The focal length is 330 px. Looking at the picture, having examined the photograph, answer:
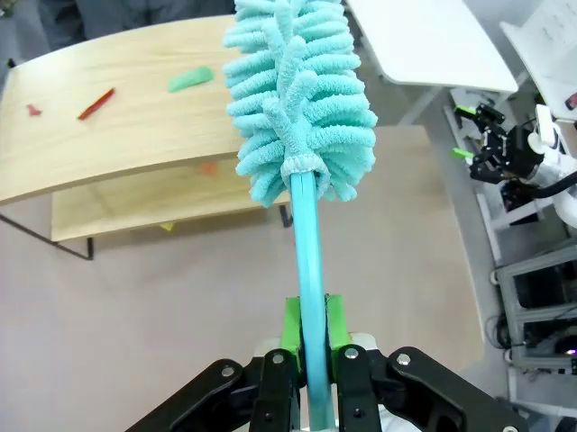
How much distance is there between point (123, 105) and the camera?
0.294 m

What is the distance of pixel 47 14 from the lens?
1.372ft

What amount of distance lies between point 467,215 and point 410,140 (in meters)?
1.346

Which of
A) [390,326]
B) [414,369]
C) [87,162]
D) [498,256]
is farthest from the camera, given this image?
[498,256]

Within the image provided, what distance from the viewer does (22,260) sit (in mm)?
527

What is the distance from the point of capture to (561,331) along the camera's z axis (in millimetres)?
1534

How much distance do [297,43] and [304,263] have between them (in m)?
0.083

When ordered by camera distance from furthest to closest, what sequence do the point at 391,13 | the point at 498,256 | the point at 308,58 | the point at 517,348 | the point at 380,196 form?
the point at 498,256
the point at 517,348
the point at 391,13
the point at 380,196
the point at 308,58

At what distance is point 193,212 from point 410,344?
50.5cm

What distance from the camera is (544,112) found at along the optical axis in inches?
16.70

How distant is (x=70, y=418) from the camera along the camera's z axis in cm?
46.2

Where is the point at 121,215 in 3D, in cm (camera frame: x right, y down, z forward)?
(-25.1, -0.9, 43.8)

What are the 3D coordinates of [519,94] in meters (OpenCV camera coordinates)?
(2.076, -1.156, 2.308)

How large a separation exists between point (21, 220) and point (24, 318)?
0.700 feet

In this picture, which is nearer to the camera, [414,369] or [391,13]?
[414,369]

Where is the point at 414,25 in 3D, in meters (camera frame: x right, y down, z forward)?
(0.424, -0.680, 0.937)

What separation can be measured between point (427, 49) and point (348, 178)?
1.039m

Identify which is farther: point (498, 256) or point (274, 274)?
point (498, 256)

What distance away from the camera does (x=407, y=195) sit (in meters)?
0.713

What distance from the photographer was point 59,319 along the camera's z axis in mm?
515

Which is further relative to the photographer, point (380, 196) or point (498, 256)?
point (498, 256)

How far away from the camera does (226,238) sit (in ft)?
2.034

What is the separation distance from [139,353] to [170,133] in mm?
442
